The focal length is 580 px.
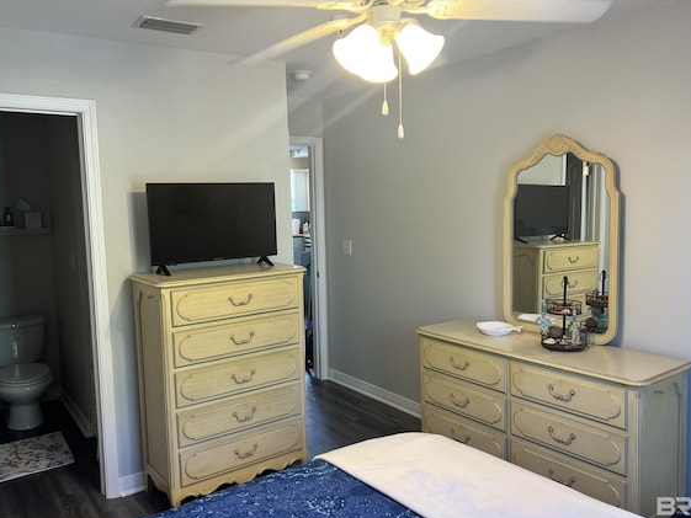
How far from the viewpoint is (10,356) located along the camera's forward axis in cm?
425

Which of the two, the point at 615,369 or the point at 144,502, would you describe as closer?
the point at 615,369

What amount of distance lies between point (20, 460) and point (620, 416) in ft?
10.9

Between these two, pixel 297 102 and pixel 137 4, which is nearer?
pixel 137 4

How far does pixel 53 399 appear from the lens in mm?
4621

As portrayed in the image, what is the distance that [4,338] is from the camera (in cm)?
421

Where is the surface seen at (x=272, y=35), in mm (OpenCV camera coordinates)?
(-368, -1134, 2931)

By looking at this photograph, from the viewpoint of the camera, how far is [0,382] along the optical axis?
390 centimetres

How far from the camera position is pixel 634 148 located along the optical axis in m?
2.74

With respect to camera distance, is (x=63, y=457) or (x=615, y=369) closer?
(x=615, y=369)

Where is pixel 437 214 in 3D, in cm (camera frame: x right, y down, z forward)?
(61, -29, 382)

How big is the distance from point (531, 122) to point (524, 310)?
105cm

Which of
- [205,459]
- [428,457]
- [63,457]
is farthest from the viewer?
[63,457]

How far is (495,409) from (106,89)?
8.41 ft

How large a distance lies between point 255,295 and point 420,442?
1276mm

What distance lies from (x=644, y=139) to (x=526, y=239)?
80cm

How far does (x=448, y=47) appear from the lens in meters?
3.20

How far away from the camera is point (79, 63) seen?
2.91 metres

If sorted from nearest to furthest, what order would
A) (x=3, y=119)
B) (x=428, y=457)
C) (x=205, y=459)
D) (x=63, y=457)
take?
(x=428, y=457), (x=205, y=459), (x=63, y=457), (x=3, y=119)

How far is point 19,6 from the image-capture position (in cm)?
242

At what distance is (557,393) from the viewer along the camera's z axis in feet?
8.56

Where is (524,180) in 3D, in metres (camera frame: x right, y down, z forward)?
(1.00, -0.44, 3.24)

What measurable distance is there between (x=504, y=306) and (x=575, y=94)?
1.22 meters
